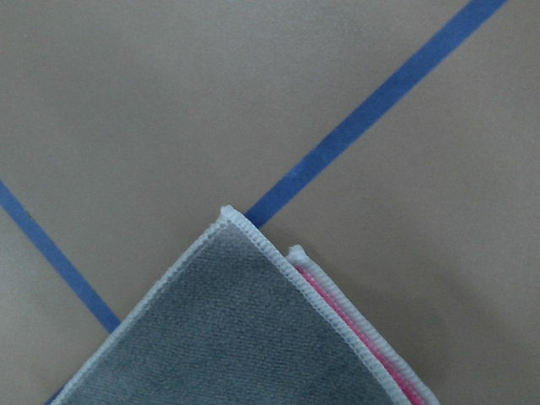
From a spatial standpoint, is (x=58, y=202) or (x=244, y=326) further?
(x=58, y=202)

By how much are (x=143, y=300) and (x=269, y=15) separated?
0.151 metres

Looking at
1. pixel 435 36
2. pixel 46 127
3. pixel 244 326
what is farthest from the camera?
pixel 46 127

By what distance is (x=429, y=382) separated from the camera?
6.86 inches

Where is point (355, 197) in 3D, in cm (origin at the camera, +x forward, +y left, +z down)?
(17.4, -3.8, -0.2)

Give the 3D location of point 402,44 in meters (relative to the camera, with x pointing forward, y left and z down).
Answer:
(0.164, -0.056, -0.066)

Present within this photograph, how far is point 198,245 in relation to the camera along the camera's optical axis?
0.187 m

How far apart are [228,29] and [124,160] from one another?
0.269 feet

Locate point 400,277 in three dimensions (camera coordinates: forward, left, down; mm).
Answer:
(173, -58, 34)

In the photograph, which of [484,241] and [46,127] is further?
[46,127]

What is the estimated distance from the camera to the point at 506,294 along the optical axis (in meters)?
0.164

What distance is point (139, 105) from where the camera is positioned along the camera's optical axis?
0.193 metres

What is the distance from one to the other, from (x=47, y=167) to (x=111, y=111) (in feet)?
0.161

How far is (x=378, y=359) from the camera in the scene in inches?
6.82

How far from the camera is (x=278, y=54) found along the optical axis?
17.6 cm

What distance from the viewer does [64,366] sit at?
217 millimetres

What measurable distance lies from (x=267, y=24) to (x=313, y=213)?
88 mm

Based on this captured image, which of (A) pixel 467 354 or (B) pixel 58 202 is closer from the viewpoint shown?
(A) pixel 467 354

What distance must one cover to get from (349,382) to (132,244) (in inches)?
4.92

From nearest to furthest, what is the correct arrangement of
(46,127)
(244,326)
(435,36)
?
(435,36) → (244,326) → (46,127)

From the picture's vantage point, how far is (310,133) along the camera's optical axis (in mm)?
176

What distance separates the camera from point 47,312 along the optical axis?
217 millimetres

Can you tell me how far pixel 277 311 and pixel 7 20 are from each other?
0.679 feet
